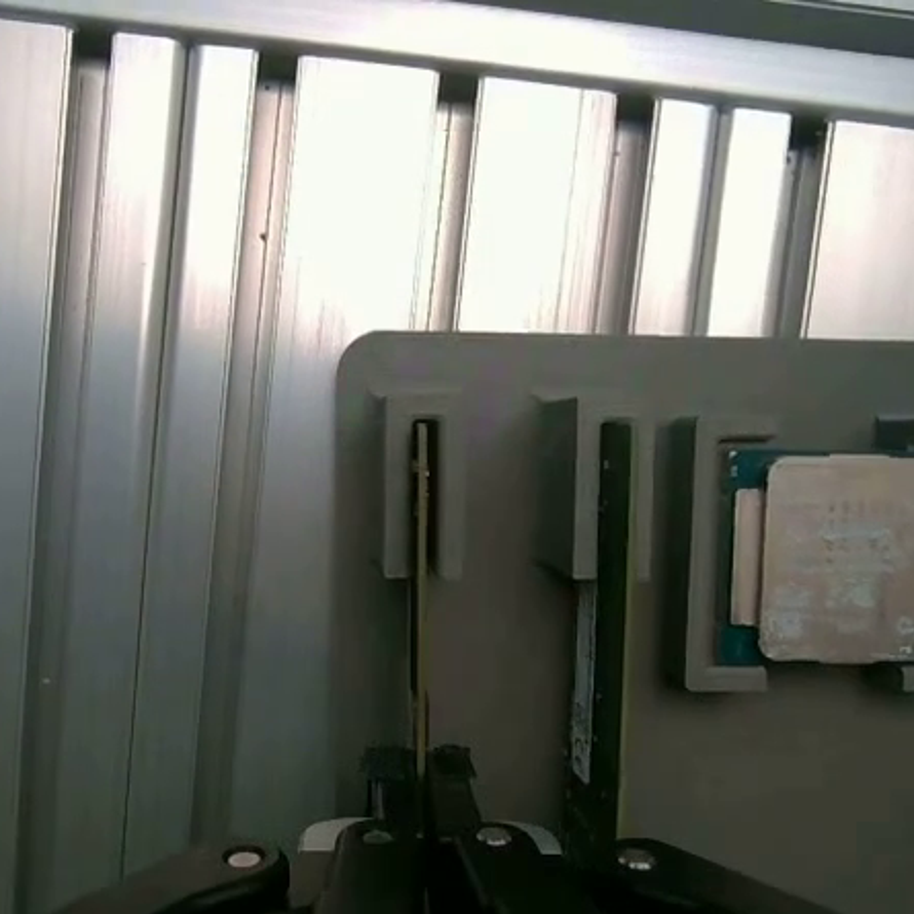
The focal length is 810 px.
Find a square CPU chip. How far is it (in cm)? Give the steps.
Location: (851, 557)
Edges: (843, 661), (845, 454)
Apparent size = √((845 − 843)² + (661 − 454)²) = 207 px
True size ≈ 4.3 cm
Depth = focal length × true size / apparent size = 810 × 4.3 / 207 = 16.8 cm
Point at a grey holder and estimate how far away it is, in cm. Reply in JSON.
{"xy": [528, 370], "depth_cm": 17.6}
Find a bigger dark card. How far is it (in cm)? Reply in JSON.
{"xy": [611, 619], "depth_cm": 15.5}
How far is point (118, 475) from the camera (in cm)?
18.0
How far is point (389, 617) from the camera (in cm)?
17.9
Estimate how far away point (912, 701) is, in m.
0.182
